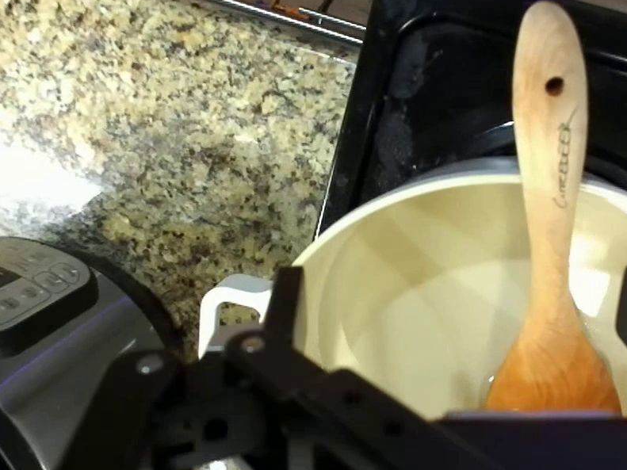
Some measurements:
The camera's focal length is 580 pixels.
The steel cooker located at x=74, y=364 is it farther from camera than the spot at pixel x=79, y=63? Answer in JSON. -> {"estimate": false}
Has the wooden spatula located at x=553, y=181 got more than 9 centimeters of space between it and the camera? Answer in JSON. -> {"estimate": true}
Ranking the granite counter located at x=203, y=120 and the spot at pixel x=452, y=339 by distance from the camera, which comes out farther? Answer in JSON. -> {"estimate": "granite counter located at x=203, y=120"}
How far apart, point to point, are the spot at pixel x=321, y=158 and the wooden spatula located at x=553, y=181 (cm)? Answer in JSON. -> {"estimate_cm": 24.5}
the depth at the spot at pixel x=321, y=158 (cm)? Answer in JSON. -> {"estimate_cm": 42.7}
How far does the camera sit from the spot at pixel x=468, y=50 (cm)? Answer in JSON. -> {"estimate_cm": 32.4}
